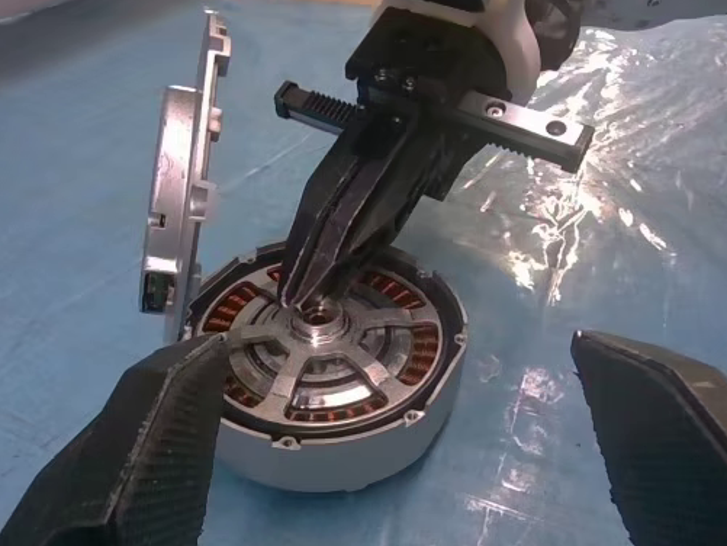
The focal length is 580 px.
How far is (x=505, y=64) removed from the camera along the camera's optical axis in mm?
194

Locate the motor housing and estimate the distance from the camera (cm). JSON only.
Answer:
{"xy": [334, 375], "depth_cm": 16.7}

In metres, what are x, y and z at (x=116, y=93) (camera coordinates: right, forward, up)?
(-0.184, 0.425, 0.134)

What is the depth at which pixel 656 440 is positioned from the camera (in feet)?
0.258

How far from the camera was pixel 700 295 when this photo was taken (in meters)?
0.241

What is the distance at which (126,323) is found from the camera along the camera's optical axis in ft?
0.742

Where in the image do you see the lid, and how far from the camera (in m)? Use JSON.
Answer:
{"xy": [186, 186], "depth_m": 0.123}

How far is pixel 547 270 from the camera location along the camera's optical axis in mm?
254

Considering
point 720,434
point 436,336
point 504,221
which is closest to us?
point 720,434

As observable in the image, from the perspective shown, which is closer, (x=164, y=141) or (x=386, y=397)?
(x=164, y=141)

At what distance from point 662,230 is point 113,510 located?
28.3cm

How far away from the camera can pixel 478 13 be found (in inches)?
7.12

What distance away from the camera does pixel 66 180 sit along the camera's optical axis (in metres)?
0.320

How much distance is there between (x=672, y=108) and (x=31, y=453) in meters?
0.419

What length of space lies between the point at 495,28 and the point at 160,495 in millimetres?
171

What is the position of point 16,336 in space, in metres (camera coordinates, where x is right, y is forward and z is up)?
(-0.137, 0.220, -0.025)

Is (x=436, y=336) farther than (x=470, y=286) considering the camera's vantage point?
No

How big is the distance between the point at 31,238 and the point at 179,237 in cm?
19.8

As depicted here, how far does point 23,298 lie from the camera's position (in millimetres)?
238
